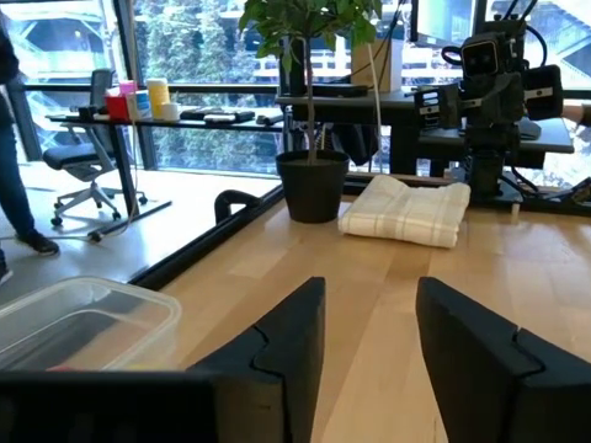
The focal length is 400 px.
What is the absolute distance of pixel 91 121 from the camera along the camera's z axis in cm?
242.5

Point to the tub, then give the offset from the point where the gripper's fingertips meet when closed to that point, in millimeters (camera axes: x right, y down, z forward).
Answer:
(63,323), offset (-220, 67, 253)

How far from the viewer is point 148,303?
1.029 ft

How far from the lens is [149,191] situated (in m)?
3.42

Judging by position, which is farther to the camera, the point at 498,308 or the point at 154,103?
the point at 154,103

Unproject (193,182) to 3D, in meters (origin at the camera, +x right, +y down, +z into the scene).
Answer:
(-0.870, -0.336, 3.572)

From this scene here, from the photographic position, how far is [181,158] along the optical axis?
3584 mm

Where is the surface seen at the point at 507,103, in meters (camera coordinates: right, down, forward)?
(0.276, -0.153, 0.491)

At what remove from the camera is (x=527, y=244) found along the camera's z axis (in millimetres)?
536

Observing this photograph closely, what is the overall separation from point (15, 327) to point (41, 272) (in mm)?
2215

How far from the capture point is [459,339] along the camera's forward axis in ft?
0.24

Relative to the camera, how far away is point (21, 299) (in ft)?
1.09

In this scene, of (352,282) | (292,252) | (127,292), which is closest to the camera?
(127,292)

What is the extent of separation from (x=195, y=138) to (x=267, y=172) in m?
0.69

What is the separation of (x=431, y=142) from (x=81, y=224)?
2602 millimetres

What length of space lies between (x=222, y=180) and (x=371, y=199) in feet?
9.93

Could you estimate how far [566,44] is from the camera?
231.1 centimetres

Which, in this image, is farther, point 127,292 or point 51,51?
point 51,51
